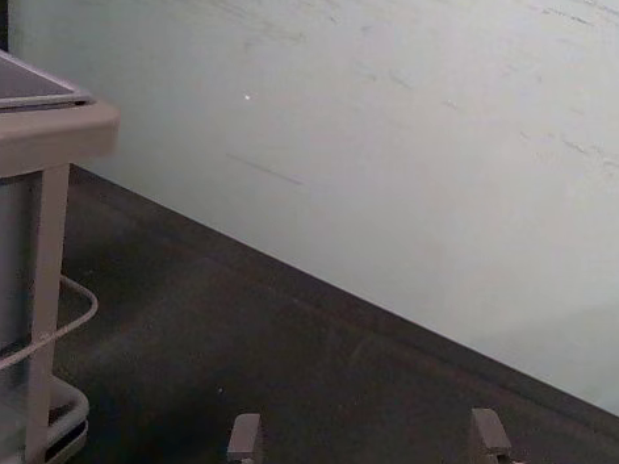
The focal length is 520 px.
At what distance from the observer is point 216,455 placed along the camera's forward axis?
261mm

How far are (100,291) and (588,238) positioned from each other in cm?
56.4

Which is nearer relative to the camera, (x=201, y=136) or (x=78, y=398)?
(x=78, y=398)

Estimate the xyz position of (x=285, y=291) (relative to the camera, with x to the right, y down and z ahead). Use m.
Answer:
(-0.018, 0.046, 0.406)

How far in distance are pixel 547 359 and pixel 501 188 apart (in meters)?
0.257

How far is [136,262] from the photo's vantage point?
0.389 metres

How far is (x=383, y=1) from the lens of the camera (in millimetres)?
621

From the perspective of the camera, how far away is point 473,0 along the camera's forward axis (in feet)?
1.921

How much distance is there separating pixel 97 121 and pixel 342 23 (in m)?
0.545

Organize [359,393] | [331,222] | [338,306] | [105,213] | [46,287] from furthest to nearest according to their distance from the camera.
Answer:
1. [331,222]
2. [105,213]
3. [338,306]
4. [359,393]
5. [46,287]

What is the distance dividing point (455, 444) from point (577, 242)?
1.410 feet

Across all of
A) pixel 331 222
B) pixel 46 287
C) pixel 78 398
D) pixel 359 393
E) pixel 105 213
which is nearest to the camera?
pixel 46 287

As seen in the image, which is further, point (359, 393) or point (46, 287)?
point (359, 393)

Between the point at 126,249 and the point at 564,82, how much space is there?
19.83 inches

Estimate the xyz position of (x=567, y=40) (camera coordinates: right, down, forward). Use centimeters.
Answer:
(28.8, -21.5, 56.6)

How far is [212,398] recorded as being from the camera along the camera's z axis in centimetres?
29.3

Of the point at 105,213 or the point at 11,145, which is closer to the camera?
the point at 11,145

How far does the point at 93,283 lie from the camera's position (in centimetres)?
35.7

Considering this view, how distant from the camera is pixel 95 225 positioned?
42.2cm

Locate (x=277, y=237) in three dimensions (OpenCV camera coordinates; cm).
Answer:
(-4.7, 0.8, 78.9)

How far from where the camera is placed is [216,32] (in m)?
0.710

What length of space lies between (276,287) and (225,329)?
0.225 feet

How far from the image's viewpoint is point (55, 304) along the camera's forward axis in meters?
0.181
